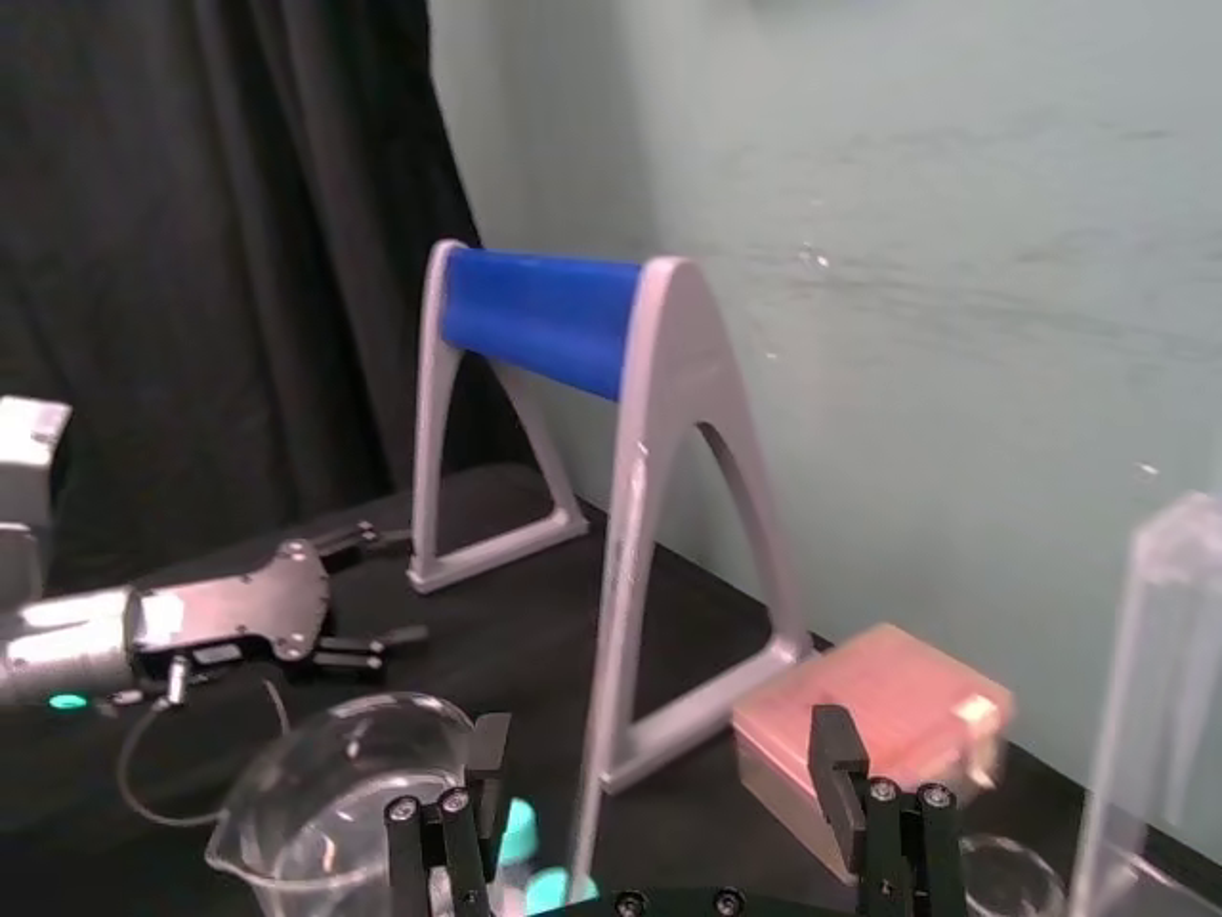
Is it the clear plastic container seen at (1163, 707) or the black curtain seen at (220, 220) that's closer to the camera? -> the clear plastic container
